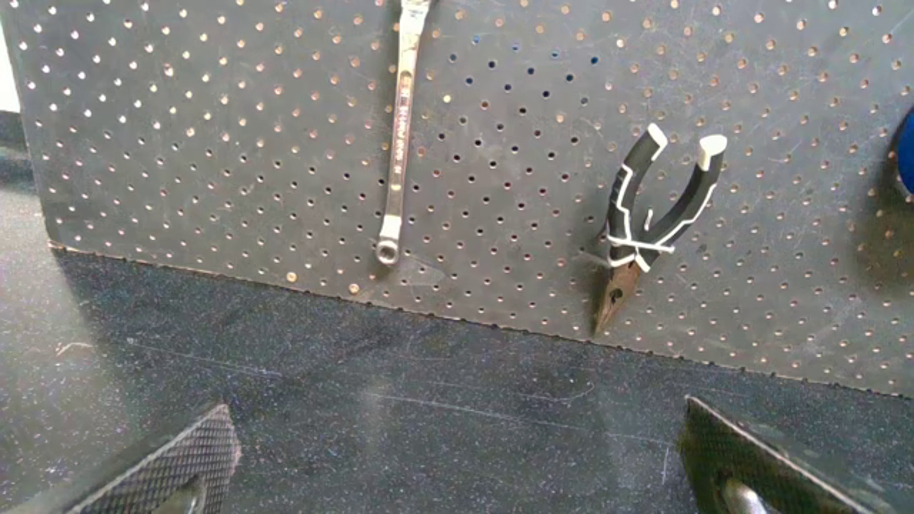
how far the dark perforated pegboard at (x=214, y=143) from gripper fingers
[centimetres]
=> approximately 31.7 centimeters
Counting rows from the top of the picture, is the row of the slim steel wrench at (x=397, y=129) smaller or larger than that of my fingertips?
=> smaller
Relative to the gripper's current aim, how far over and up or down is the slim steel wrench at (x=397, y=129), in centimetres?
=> left 5.0 centimeters, then up 1.1 centimeters
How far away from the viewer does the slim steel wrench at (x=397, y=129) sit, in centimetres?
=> approximately 31.8 centimeters
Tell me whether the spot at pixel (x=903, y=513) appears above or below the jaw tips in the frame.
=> below
